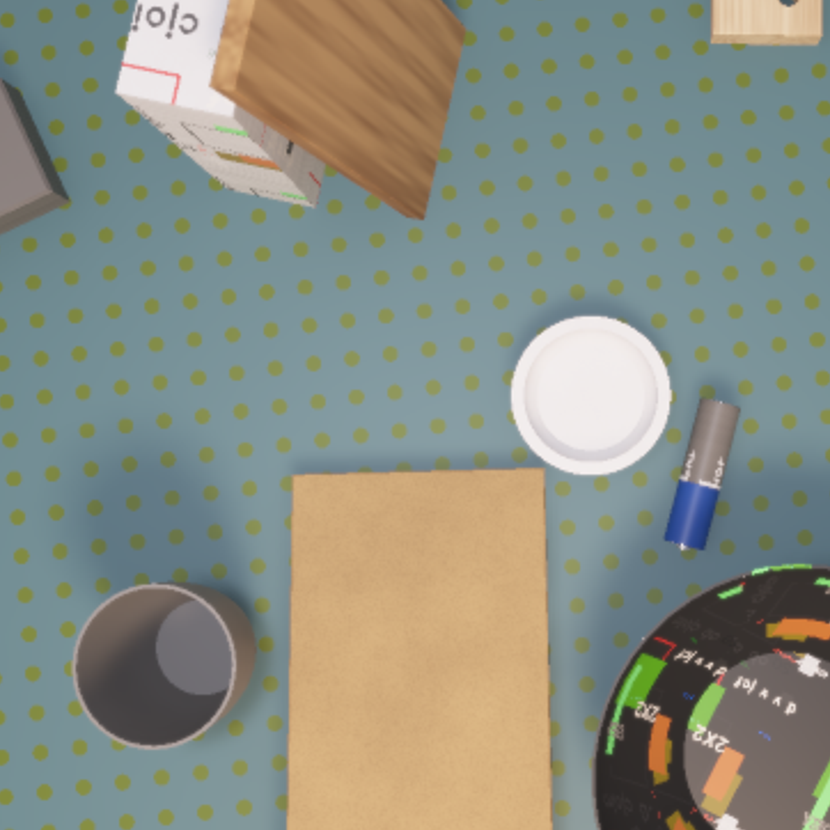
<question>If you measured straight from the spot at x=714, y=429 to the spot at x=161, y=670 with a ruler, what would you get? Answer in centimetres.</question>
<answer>20</answer>
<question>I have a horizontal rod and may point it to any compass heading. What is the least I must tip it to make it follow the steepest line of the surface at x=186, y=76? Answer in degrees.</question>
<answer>0</answer>
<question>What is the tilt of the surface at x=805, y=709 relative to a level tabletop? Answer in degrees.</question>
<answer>0</answer>
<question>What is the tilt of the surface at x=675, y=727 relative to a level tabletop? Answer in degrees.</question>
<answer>50</answer>
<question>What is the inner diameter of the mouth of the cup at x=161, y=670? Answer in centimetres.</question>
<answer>5</answer>
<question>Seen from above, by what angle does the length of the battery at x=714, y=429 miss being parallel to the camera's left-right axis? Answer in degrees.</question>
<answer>75</answer>
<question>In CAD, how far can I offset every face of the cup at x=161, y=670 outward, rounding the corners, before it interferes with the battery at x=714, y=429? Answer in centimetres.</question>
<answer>14</answer>
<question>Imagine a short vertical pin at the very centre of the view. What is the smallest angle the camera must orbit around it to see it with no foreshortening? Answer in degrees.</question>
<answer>84</answer>
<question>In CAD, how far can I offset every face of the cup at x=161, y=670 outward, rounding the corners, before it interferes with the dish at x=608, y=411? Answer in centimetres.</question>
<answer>11</answer>
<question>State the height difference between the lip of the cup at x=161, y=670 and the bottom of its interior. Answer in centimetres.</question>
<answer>7</answer>
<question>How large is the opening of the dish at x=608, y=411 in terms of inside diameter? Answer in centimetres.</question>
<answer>5</answer>
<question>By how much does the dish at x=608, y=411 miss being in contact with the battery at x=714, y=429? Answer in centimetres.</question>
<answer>1</answer>
